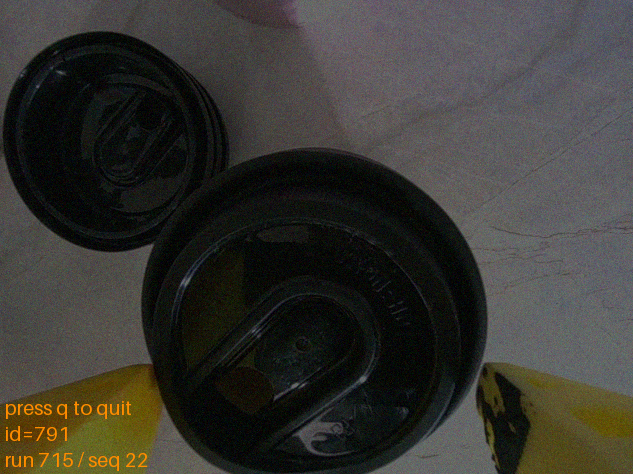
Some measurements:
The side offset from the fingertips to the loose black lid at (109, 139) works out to 3.8 inches left.
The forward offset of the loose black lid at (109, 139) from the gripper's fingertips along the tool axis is 4.4 inches.
